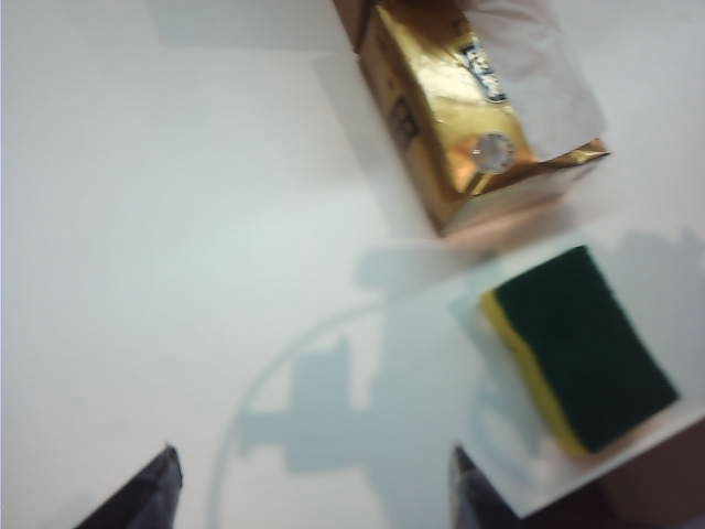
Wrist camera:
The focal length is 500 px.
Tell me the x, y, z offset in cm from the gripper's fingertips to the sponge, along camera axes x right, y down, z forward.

[13.8, 2.3, 18.7]

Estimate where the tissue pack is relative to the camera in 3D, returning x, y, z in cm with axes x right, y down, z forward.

[5.2, -8.1, 28.0]

